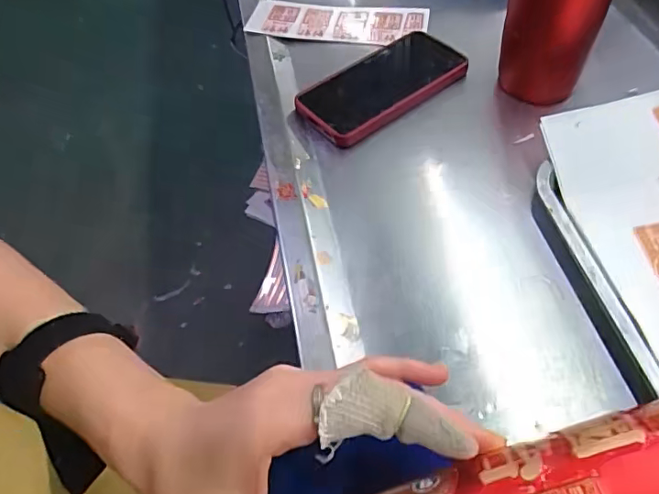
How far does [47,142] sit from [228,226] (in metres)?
0.912

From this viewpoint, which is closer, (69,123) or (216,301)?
(216,301)

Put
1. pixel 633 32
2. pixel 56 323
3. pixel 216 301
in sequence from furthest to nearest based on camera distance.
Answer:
pixel 216 301 > pixel 633 32 > pixel 56 323

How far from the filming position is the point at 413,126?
47.7 centimetres

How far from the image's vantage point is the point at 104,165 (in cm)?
183.5

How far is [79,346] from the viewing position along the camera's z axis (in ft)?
0.984

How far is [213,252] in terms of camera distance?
1.333 m

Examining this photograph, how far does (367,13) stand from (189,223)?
929mm

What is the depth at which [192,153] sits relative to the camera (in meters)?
1.756

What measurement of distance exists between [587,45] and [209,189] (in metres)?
1.097

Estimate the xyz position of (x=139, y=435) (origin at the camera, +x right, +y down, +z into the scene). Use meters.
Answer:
(-0.092, 0.092, 0.262)

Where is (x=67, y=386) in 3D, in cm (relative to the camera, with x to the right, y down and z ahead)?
(-13.9, 7.4, 28.7)

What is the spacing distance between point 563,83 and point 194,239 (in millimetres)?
1059

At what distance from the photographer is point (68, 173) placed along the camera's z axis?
1847mm

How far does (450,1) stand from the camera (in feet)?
2.097

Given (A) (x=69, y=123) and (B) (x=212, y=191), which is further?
(A) (x=69, y=123)

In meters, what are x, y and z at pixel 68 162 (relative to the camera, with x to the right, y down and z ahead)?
(-0.902, -0.295, 1.837)

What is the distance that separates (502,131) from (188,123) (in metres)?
1.464

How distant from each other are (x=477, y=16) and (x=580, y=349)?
469 millimetres

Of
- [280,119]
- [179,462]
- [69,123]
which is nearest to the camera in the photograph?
[179,462]

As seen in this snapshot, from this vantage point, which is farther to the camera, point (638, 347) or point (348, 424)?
point (638, 347)

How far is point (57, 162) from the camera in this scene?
6.025 ft

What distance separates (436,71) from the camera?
50.8 cm
